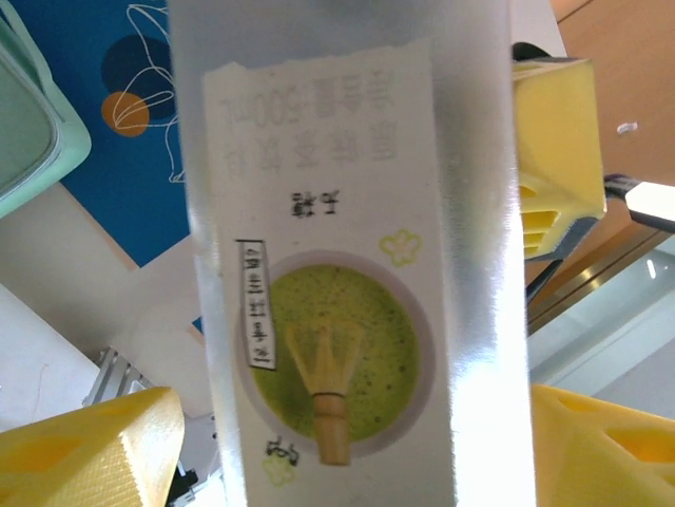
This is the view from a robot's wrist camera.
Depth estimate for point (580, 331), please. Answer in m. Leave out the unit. 2.275
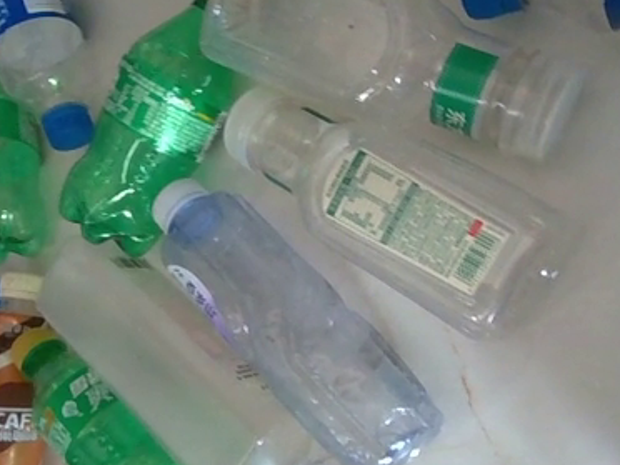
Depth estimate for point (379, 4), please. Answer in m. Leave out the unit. 0.274
